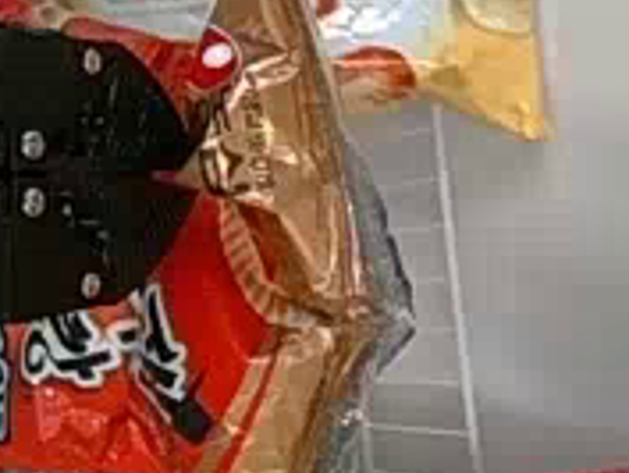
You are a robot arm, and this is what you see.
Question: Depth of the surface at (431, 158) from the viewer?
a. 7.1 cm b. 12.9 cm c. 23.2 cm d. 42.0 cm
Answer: d.

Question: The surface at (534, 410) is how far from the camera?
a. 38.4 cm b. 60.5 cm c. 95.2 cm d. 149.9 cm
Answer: a.

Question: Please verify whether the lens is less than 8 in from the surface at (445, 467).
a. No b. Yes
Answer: a.

